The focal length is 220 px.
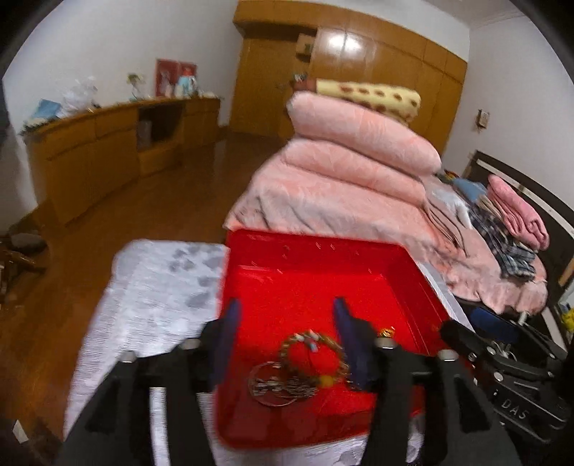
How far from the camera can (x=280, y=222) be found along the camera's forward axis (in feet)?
2.287

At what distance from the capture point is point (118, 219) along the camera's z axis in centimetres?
101.6

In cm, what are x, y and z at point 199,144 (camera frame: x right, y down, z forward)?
(-95.8, -108.2, 209.1)

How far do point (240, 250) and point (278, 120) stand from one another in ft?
11.680

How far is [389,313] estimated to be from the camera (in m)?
0.277

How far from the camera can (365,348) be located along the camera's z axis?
0.250 ft

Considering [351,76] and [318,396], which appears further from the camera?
[351,76]

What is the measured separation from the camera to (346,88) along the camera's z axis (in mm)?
678

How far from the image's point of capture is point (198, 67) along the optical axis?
194.9 cm

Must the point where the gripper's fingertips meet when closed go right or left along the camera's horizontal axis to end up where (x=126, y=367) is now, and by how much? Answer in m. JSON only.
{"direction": "left", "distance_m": 0.058}

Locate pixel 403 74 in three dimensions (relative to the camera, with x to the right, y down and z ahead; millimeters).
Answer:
(1615, -2381, 2059)

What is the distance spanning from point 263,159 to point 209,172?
74.3 centimetres

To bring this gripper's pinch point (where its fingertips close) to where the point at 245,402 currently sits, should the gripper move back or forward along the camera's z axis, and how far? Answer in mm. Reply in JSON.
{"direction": "forward", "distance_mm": 28}

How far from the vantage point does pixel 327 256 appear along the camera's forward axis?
298mm

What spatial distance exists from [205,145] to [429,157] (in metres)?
2.277

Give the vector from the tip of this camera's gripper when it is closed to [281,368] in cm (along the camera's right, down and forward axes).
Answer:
(-0.5, 8.7, 6.1)

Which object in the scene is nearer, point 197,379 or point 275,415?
point 197,379

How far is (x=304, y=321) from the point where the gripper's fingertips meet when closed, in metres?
0.131

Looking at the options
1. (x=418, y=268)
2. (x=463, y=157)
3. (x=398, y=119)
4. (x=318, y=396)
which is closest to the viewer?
(x=318, y=396)

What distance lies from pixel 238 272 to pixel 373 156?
724mm

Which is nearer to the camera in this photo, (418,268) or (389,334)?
(389,334)

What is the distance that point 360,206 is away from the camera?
710mm

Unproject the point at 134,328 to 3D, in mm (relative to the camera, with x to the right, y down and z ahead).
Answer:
(-164, 90, 182)

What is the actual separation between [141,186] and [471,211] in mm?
2216

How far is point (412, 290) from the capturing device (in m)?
0.269

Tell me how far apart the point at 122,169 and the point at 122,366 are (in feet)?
5.466

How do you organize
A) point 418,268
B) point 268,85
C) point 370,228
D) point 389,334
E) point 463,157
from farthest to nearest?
1. point 268,85
2. point 463,157
3. point 370,228
4. point 418,268
5. point 389,334
